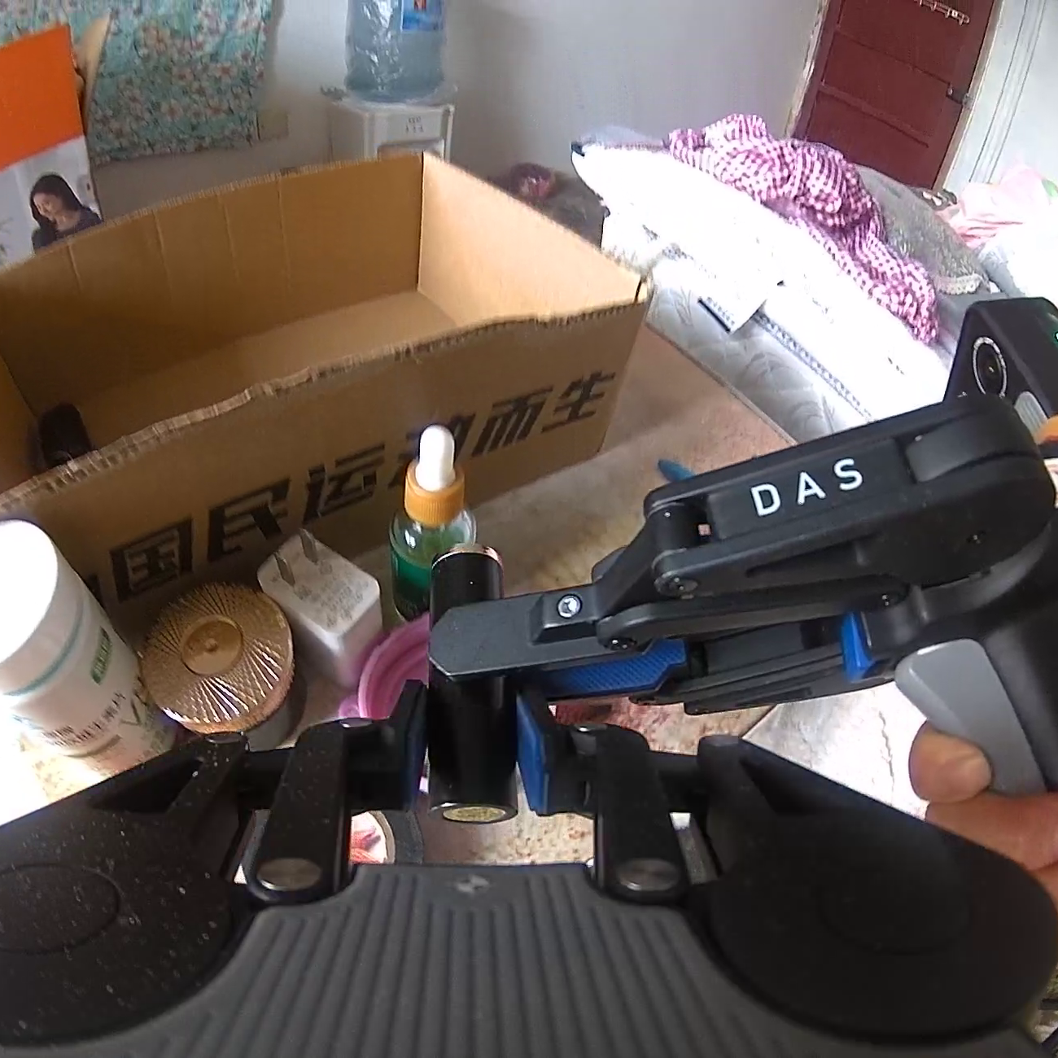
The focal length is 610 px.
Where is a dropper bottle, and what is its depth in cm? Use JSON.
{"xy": [435, 519], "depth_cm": 21.0}
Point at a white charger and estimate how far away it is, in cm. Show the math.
Pixel: (326, 596)
Opposite edges: (262, 565), (374, 643)
Span in the image = √((374 - 262)² + (643 - 565)²) = 136 px
True span ≈ 5.2 cm
Distance = focal length · true span / span in the image = 610 · 5.2 / 136 = 23.3 cm
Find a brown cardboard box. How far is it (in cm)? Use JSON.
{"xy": [259, 347], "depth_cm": 37.7}
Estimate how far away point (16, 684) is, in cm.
13.3
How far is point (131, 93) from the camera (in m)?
1.009
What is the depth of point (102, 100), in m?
0.975
